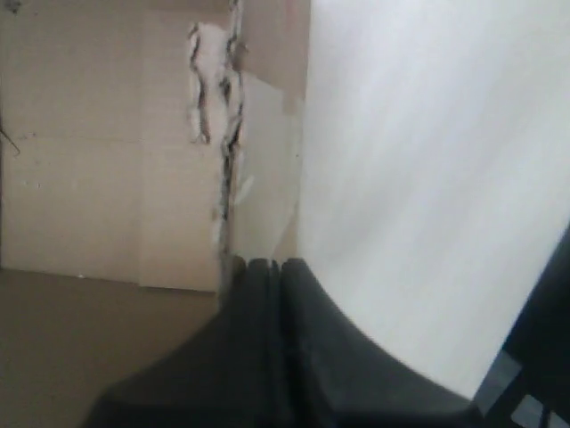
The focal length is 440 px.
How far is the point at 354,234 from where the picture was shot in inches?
11.12

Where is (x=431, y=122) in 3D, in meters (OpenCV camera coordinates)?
(0.088, -0.043, 0.263)

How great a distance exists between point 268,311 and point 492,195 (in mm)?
219

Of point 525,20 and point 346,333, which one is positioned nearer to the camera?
point 346,333

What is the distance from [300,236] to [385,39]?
0.13 m

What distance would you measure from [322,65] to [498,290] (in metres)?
0.18

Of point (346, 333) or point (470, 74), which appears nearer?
point (346, 333)

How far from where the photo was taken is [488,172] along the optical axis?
0.861ft

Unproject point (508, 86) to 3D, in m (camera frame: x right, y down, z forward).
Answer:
(0.128, -0.061, 0.252)

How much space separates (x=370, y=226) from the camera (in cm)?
28.0

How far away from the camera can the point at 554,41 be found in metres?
0.24

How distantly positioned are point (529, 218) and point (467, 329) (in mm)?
80

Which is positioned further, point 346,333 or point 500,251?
point 500,251

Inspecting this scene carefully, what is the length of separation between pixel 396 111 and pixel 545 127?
0.08 meters

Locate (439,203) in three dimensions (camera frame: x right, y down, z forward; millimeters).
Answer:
(96, 6, 271)

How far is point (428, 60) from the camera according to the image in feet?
0.84

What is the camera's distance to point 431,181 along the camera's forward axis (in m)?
0.27

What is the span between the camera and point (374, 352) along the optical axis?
7.3cm

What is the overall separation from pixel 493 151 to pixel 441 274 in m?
0.08

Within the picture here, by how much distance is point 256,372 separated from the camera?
6.4cm

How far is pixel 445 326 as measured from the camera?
0.28 meters
